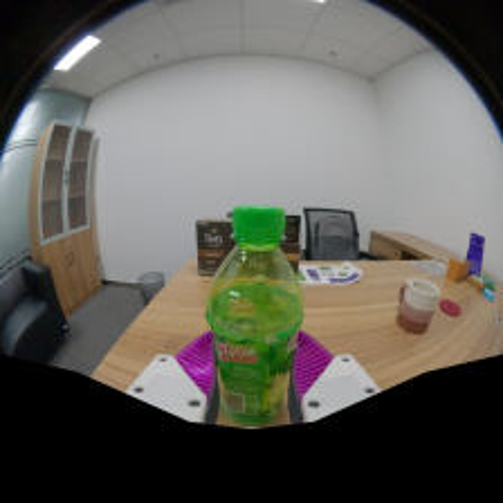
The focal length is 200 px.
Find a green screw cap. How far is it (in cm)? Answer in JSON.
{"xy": [259, 225], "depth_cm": 8.9}
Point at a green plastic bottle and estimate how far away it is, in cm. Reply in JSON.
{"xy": [254, 315], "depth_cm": 8.6}
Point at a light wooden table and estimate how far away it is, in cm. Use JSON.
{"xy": [382, 337], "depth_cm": 24.9}
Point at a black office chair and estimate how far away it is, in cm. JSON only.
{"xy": [331, 232], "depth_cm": 122.7}
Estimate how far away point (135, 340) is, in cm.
24.5
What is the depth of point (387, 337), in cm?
24.5
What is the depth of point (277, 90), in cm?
138.3
